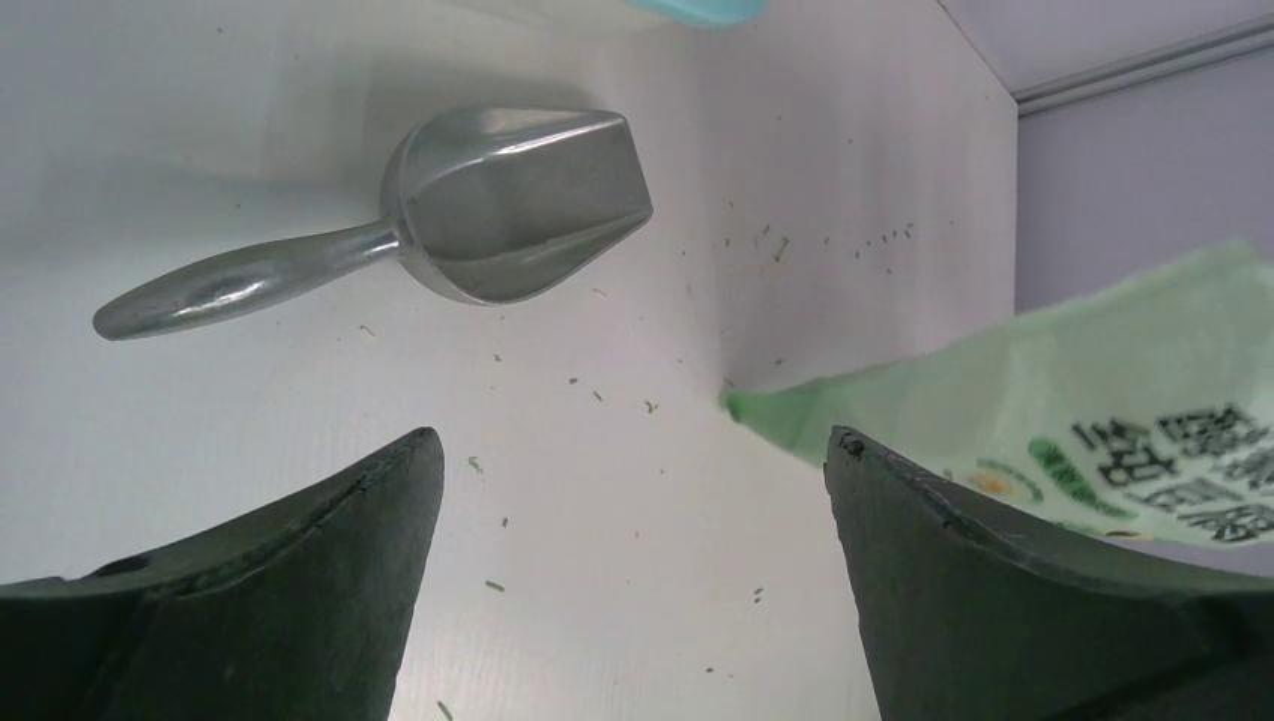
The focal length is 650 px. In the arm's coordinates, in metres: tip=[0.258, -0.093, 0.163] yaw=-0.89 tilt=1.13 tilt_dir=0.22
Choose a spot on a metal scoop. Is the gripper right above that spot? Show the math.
Metal scoop: at (516, 194)
Spot straight below the gripper: (374, 427)
Gap right in the picture ≈ 0.063 m
Gap up in the picture ≈ 0.110 m
Picture right, in the arm's axes = (cos(yaw), sin(yaw)) = (cos(-0.89), sin(-0.89)) = (0.629, -0.777)
Picture up, in the arm's axes = (-sin(yaw), cos(yaw)) = (0.777, 0.629)
Move = gap right × picture right + gap up × picture up = 0.063 × (0.629, -0.777) + 0.110 × (0.777, 0.629) = (0.125, 0.020) m
New position = tip + move = (0.258, -0.093) + (0.125, 0.020) = (0.383, -0.073) m
Distance to move = √(0.125² + 0.020²) = 0.127 m
Lined up (within 0.02 m)? 0.127 ≥ 0.02, so no
